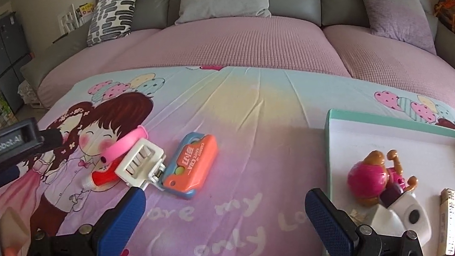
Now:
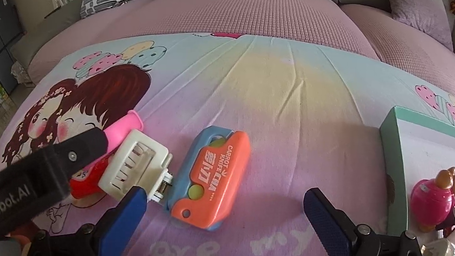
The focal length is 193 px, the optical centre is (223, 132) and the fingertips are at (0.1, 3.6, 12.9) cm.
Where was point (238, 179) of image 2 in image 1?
[207, 164]
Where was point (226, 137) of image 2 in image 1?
[201, 138]
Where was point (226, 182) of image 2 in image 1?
[199, 164]
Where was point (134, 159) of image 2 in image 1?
[140, 159]
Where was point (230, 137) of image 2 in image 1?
[203, 138]
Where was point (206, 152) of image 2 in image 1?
[187, 147]
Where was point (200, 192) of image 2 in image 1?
[182, 170]
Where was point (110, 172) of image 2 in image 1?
[123, 164]
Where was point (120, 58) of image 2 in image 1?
[128, 87]
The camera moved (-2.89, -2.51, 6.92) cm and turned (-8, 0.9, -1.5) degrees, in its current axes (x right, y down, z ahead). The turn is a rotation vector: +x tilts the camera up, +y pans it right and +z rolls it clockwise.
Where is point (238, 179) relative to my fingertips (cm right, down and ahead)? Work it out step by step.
In image 1: (207, 164)
Lens distortion: small
Without the rotation = (207, 164) rotated by (8, -0.9, 1.5) degrees = (204, 136)
Disparity in y = 136 - 179 = -43 px
Pixels from centre = 136 - 132 = 4 px
Depth = (focal length * move down - pixels from centre * move ahead) / disparity = (193 * (-2.51) - 4 * 6.92) / (-43) = (-484.43 - 27.68) / (-43) = -512.11 / (-43) = 11.9 cm
Right of the camera = (x - centre x) * depth / focal length = (238 - 223) * 11.9 / 193 = 0.9 cm
Down from the camera = (y - centre y) * depth / focal length = (179 - 132) * 11.9 / 193 = 2.9 cm
Offset = (right, down, depth) - fingertips = (0.9, 2.9, 11.9) - (0.1, 3.6, 12.9) = (0.8, -0.7, -1.0) cm
Between the fingers? yes
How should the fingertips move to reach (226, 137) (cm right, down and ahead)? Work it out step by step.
In image 1: (201, 138)
Lens distortion: small
Without the rotation = (201, 138) rotated by (8, -0.9, 1.5) degrees = (198, 110)
Disparity in x = 198 - 226 = -28 px
Pixels from centre = 198 - 223 = -25 px
Depth = (focal length * move right - pixels from centre * move ahead) / disparity = (193 * (-2.89) - (-25) * 6.92) / (-28) = (-557.77 - (-173)) / (-28) = -384.77 / (-28) = 13.7 cm
Right of the camera = (x - centre x) * depth / focal length = (226 - 223) * 13.7 / 193 = 0.2 cm
Down from the camera = (y - centre y) * depth / focal length = (137 - 132) * 13.7 / 193 = 0.4 cm
Offset = (right, down, depth) - fingertips = (0.2, 0.4, 13.7) - (0.1, 3.6, 12.9) = (0.1, -3.2, 0.8) cm
Between the fingers? no
